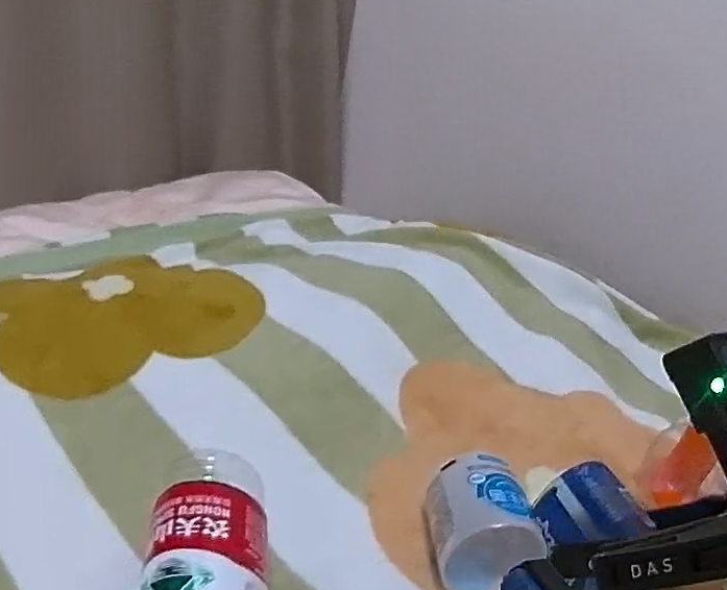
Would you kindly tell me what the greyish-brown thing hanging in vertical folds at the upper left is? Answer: It is a curtain.
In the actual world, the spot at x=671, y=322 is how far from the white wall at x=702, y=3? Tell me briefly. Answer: The distance is about 429 millimetres.
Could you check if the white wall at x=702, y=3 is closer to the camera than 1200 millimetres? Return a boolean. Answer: true
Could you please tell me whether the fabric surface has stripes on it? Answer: Yes, the fabric has green and white stripes.
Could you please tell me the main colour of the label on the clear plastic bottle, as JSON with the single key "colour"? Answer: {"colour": "red"}
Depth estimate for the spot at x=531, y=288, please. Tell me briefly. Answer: Roughly 654 millimetres from the viewpoint.
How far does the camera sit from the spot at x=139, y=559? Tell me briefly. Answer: Around 323 millimetres.
